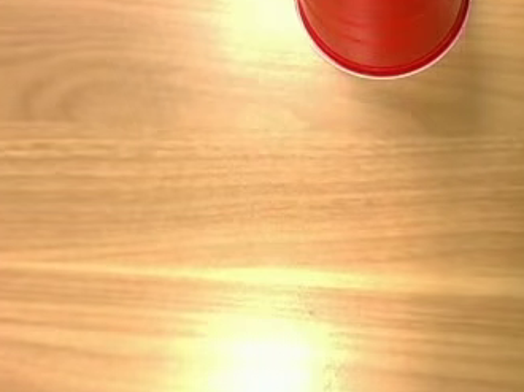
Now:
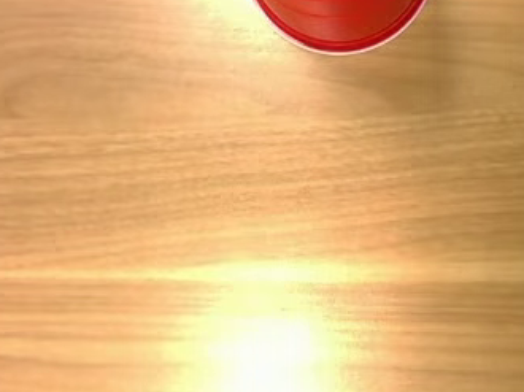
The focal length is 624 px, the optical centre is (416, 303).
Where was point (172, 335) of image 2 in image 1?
[203, 332]
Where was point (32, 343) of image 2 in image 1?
[70, 333]
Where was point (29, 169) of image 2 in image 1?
[81, 168]
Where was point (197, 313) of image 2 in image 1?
[229, 312]
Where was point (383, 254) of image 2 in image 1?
[408, 266]
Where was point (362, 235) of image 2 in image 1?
[390, 247]
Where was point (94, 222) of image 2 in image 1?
[138, 222]
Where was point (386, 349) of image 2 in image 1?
[405, 356]
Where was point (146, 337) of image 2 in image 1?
[179, 332]
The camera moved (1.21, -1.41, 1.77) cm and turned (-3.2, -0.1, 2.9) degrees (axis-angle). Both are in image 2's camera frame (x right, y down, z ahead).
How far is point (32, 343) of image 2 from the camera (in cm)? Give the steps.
In image 1: (70, 333)
Lens distortion: too large to triangulate
Depth by eye ≈ 32.2 cm
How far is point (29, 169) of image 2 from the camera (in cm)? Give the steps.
In image 1: (81, 168)
Lens distortion: too large to triangulate
Depth by eye ≈ 31.5 cm
